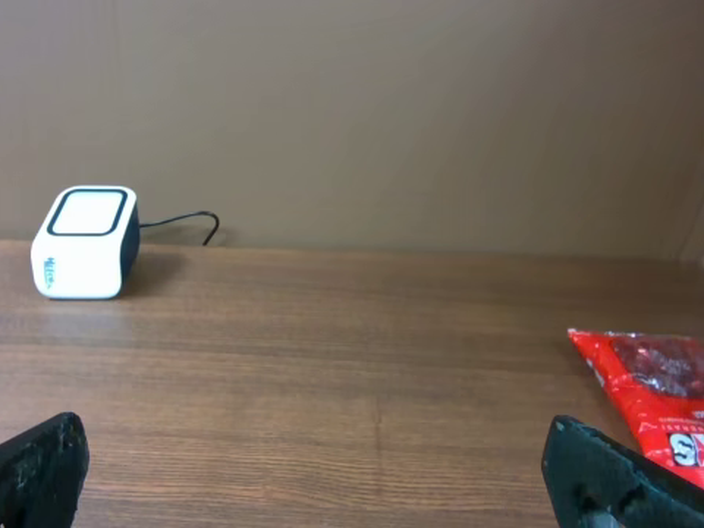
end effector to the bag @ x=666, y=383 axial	22.1 cm
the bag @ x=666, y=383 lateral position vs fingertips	right by 26.8 cm
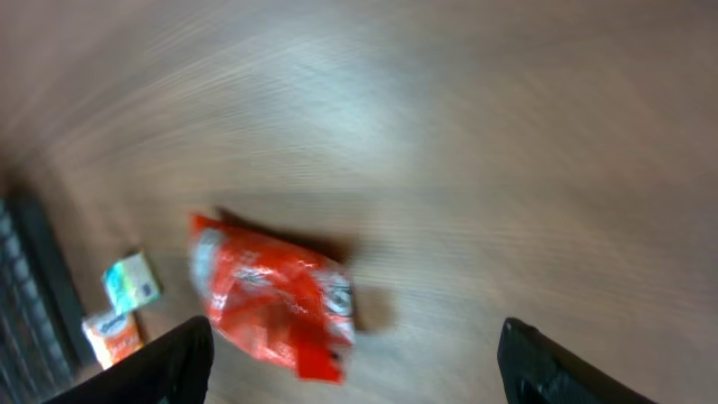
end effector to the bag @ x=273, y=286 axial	10.8 cm
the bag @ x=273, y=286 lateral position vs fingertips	left by 5.1 cm
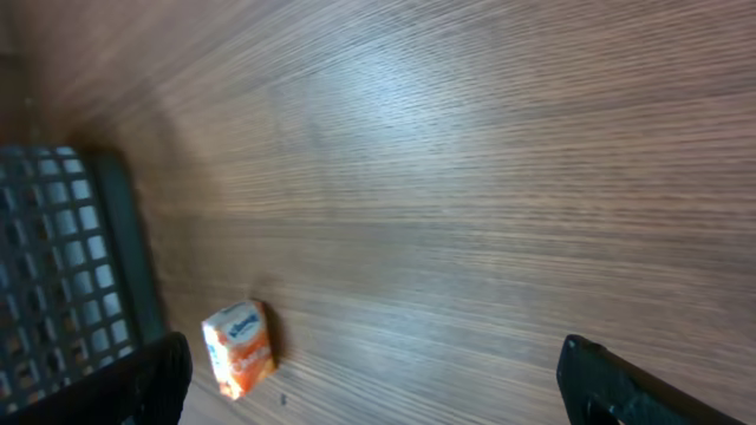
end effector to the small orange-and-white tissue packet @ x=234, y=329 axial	18.1 cm
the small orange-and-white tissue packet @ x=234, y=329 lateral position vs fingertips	left by 12.0 cm
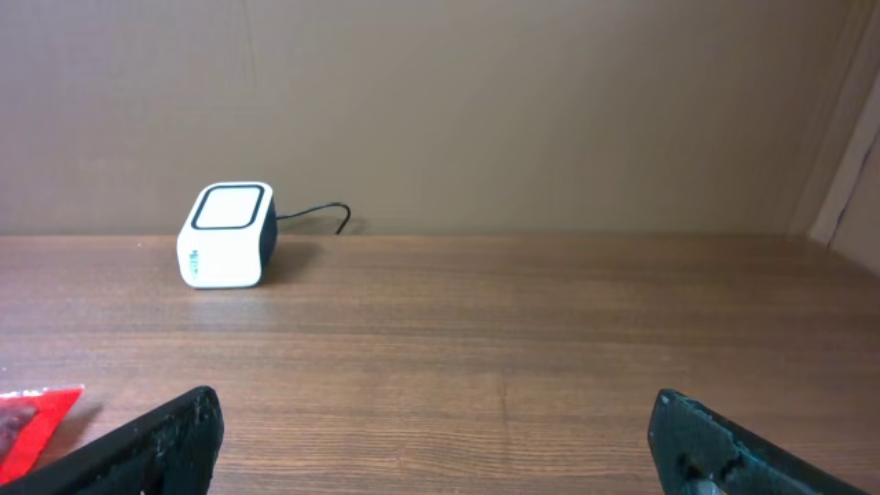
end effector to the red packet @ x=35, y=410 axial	15.8 cm
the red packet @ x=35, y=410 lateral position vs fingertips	left by 27.9 cm
